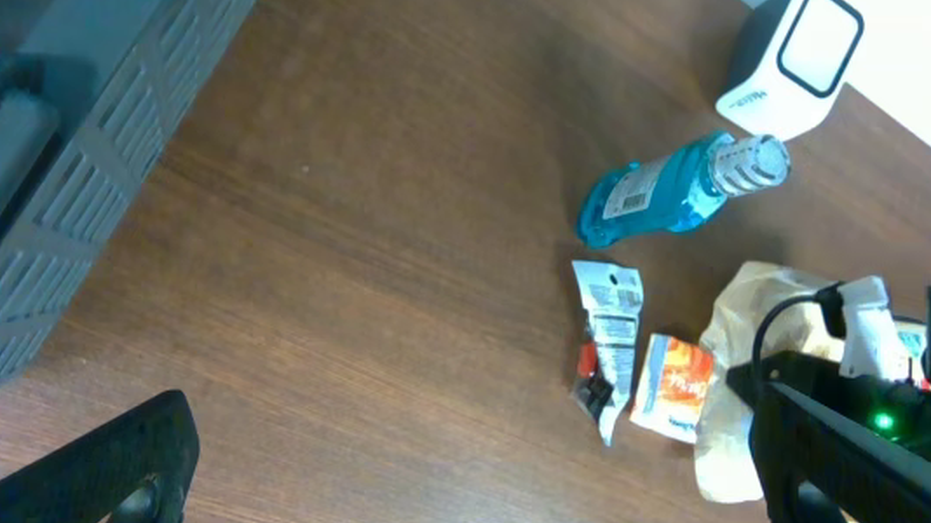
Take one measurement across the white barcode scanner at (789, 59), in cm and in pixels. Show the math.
Physical span: about 10.4 cm
Edge pixels: (739, 34), (841, 85)
Span in pixels = sqrt((841 - 739)^2 + (85 - 34)^2) = 114 px
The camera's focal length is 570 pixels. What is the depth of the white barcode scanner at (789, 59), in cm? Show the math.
Depth = focal length * physical span / span in pixels = 570 * 10.4 / 114 = 52.0 cm
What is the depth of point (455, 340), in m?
0.42
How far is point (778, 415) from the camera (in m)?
0.09
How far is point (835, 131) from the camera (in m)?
0.61
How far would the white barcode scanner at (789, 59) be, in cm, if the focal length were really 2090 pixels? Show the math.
Depth = focal length * physical span / span in pixels = 2090 * 10.4 / 114 = 190.7 cm
